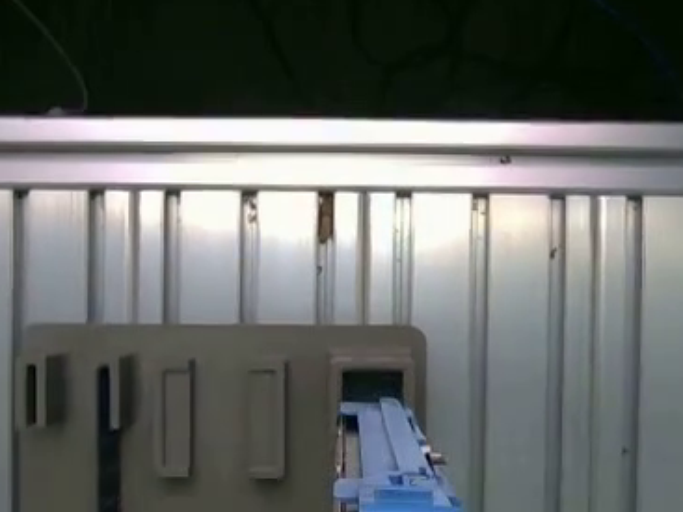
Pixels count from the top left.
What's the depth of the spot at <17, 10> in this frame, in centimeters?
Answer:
125.2 cm
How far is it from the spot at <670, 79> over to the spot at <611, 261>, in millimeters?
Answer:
970 mm
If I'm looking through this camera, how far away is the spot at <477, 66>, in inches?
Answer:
48.1 in
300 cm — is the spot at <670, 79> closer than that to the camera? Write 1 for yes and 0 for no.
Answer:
1
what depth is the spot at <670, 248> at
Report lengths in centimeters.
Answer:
38.3 cm
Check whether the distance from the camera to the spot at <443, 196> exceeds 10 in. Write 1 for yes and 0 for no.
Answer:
1
